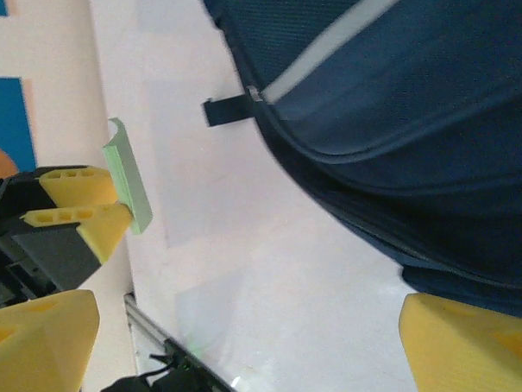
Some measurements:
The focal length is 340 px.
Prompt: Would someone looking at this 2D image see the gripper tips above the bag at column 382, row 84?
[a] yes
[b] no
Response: b

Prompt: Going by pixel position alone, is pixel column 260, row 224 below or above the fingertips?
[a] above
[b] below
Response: a

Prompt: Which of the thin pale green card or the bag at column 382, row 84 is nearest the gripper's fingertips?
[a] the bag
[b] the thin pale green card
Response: a

